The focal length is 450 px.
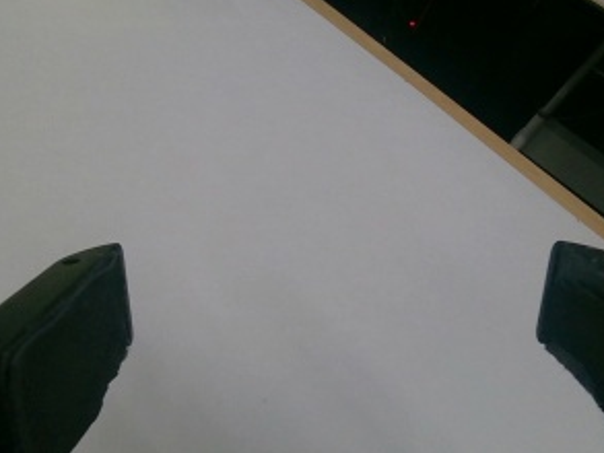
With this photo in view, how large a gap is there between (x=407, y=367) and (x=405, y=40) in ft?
6.443

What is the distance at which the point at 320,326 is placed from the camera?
0.199 metres

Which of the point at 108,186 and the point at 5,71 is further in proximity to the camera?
the point at 5,71

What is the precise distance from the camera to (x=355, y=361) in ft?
0.638

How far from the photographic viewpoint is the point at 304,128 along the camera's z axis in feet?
1.010

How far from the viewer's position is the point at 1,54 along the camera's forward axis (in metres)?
0.239

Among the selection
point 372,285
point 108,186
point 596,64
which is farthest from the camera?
point 596,64

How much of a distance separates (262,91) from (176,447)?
244mm

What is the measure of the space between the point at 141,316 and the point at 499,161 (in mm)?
345

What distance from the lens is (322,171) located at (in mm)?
282

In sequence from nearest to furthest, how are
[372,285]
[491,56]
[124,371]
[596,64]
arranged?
[124,371] → [372,285] → [596,64] → [491,56]

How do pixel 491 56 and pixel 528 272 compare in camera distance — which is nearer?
pixel 528 272

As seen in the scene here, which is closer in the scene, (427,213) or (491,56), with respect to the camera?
(427,213)

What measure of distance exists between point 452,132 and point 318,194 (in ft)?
0.643

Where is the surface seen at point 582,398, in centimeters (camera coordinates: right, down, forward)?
(14.8, 9.1, 23.6)

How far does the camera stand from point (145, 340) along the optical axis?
0.164 metres

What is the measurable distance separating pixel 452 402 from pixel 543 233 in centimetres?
19.7

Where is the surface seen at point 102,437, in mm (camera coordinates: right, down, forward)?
(-62, 66, 137)

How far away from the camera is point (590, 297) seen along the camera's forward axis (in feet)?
0.258

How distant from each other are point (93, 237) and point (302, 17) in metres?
0.352

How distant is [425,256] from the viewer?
265 mm

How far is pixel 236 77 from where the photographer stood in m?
0.319

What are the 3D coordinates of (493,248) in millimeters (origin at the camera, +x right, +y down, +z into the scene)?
(128, 14, 300)
